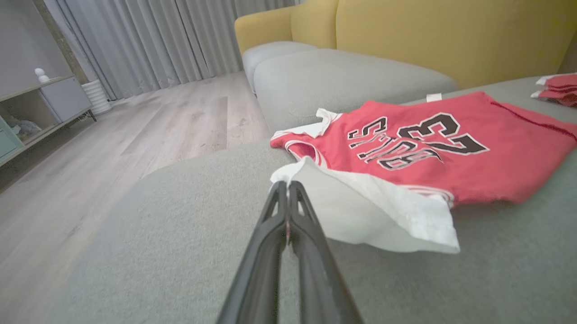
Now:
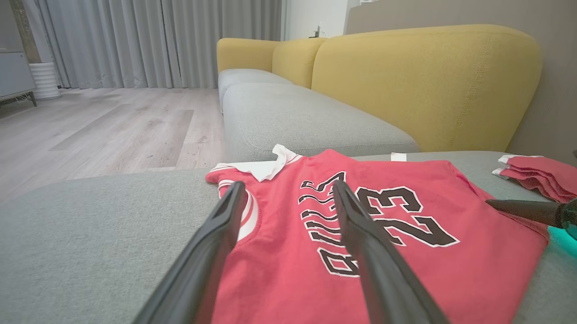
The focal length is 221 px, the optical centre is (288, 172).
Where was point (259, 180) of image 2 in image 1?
[314, 137]
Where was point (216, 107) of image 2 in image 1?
[246, 89]
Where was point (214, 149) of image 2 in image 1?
[255, 129]
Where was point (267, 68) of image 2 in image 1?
[288, 37]
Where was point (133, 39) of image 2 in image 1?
[158, 41]
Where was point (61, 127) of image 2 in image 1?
[123, 134]
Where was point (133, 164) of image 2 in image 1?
[191, 154]
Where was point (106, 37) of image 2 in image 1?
[135, 45]
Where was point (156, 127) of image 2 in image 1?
[200, 119]
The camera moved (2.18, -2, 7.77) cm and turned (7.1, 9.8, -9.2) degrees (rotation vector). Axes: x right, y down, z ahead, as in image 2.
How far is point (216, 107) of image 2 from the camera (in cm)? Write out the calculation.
Match in image 1: (246, 89)
Lens distortion: small
Without the rotation = (246, 89) rotated by (-7.1, -9.8, 9.2) degrees = (220, 108)
Shift in x = 220 - 216 = 4 px, too small to triangulate
Depth ~ 221.9 cm
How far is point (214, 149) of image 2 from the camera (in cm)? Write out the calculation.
Match in image 1: (255, 129)
Lens distortion: small
Without the rotation = (255, 129) rotated by (-7.1, -9.8, 9.2) degrees = (221, 148)
Shift in x = 221 - 214 = 7 px, too small to triangulate
Depth ~ 131.2 cm
